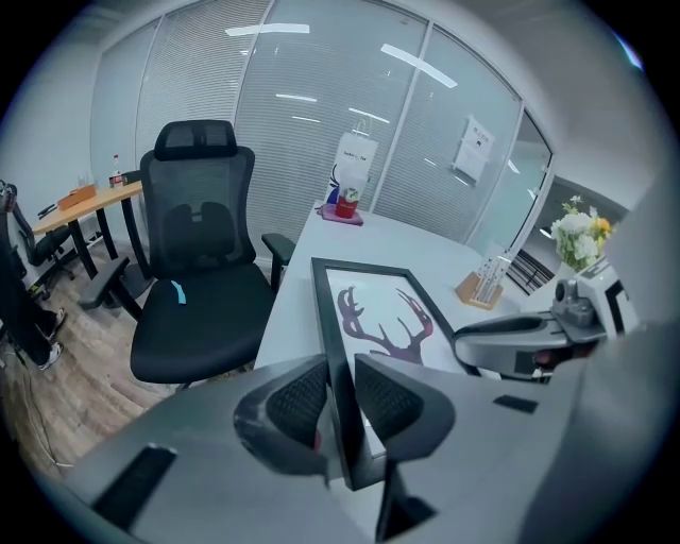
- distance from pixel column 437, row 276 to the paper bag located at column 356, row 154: 49 cm
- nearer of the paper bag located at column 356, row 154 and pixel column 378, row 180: the paper bag located at column 356, row 154
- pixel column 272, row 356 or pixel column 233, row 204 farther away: pixel column 233, row 204
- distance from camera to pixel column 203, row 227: 56 cm
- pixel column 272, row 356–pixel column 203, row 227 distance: 74 cm
